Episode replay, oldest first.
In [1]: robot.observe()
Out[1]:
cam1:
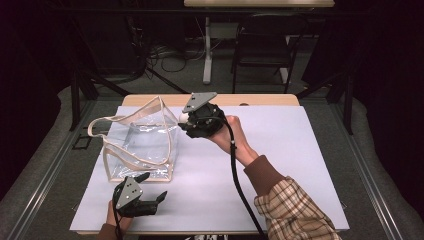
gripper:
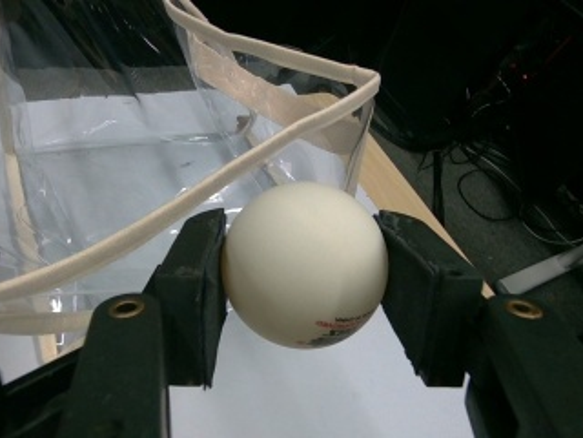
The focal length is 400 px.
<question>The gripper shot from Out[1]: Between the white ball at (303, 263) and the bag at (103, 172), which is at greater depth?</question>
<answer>bag</answer>
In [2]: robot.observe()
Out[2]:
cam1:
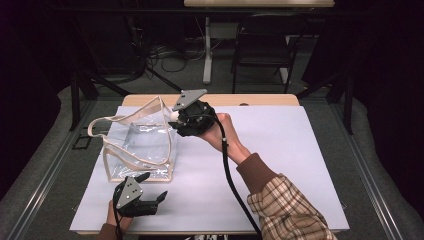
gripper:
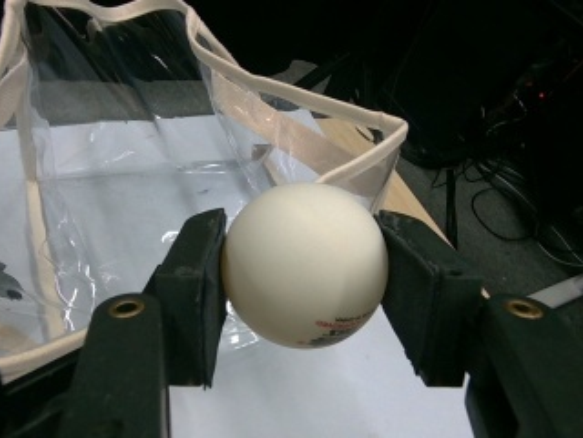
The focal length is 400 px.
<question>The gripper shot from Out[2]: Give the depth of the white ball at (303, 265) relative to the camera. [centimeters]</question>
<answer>8.2</answer>
